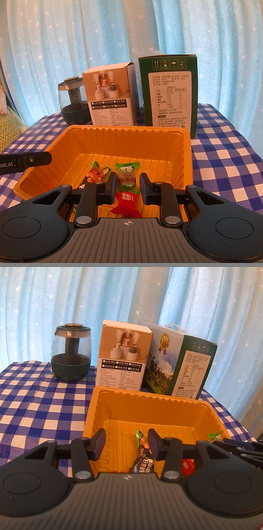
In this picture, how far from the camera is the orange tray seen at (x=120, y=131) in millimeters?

302 mm

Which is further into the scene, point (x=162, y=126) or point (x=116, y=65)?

point (x=116, y=65)

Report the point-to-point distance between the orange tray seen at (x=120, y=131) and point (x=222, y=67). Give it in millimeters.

492 mm

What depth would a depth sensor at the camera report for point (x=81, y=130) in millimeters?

331 mm

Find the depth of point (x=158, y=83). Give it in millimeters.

304 mm

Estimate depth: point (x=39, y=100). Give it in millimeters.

982 mm

